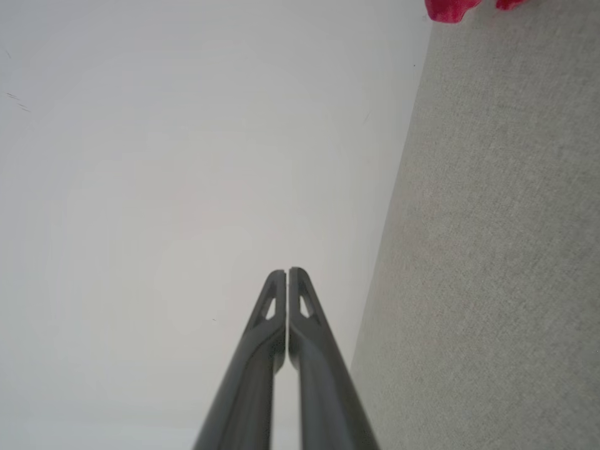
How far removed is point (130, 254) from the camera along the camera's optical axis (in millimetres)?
554

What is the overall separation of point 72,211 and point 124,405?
18.78 inches

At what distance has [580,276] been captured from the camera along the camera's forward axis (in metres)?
0.147

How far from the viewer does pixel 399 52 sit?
1.738 ft

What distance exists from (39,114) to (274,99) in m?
0.370

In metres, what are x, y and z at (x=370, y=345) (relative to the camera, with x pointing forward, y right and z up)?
(0.450, 0.103, -0.177)

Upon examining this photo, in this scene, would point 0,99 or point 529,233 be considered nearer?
point 529,233

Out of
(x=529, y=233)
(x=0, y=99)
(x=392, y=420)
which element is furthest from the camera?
(x=0, y=99)

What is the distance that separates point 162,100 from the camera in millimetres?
482

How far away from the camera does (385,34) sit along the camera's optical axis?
1.698 feet

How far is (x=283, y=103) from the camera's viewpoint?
0.511 metres

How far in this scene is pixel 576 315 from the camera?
147 mm

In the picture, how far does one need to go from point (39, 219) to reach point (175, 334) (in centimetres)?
33.0

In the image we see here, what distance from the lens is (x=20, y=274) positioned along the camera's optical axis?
0.538m

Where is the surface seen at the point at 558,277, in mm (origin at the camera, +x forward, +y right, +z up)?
(158, 130, -27)

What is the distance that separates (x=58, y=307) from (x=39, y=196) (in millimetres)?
225

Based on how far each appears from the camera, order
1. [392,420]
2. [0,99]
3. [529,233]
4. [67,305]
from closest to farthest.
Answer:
[529,233] < [392,420] < [0,99] < [67,305]

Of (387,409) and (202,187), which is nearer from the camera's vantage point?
(387,409)

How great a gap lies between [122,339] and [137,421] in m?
0.249

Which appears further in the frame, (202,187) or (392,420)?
(202,187)

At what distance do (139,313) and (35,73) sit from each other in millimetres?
442

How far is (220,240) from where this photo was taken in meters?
0.563

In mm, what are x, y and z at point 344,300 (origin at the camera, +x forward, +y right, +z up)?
(666, 96, -162)
